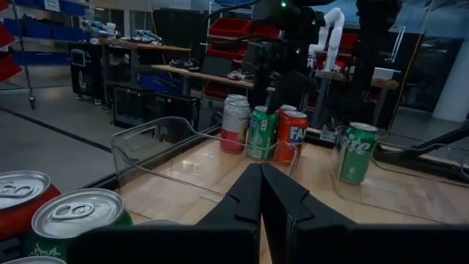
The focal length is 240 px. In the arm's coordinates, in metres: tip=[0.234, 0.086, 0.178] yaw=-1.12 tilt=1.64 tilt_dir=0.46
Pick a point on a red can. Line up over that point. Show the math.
Red can: at (28, 190)
Where the gripper would land: below the image
Offset right in the image ≈ -0.163 m
Offset up in the image ≈ 0.061 m
Image right, in the arm's axes = (cos(yaw), sin(yaw)) = (cos(-1.12), sin(-1.12)) = (0.436, -0.900)
Image up, in the arm's axes = (-sin(yaw), cos(yaw)) = (0.900, 0.436)
Move = offset right · image right + offset up · image up = -0.163 · (0.436, -0.900) + 0.061 · (0.900, 0.436) = (-0.016, 0.173) m
Goal = tip + move = (0.234, 0.086) + (-0.016, 0.173) = (0.218, 0.259) m
Length of the move = √((-0.016)² + 0.173²) = 0.174 m
Lined up to begin with (within 0.02 m)? 0.174 ≥ 0.02, so no
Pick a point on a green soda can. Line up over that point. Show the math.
Green soda can: at (262, 123)
Where the gripper would land: below the image
Offset right in the image ≈ 0.059 m
Offset up in the image ≈ 0.419 m
Image right, in the arm's axes = (cos(yaw), sin(yaw)) = (cos(-1.12), sin(-1.12)) = (0.436, -0.900)
Image up, in the arm's axes = (-sin(yaw), cos(yaw)) = (0.900, 0.436)
Move = offset right · image right + offset up · image up = 0.059 · (0.436, -0.900) + 0.419 · (0.900, 0.436) = (0.403, 0.130) m
Goal = tip + move = (0.234, 0.086) + (0.403, 0.130) = (0.637, 0.216) m
Length of the move = √(0.403² + 0.130²) = 0.423 m
Lined up to begin with (within 0.02 m)? 0.423 ≥ 0.02, so no
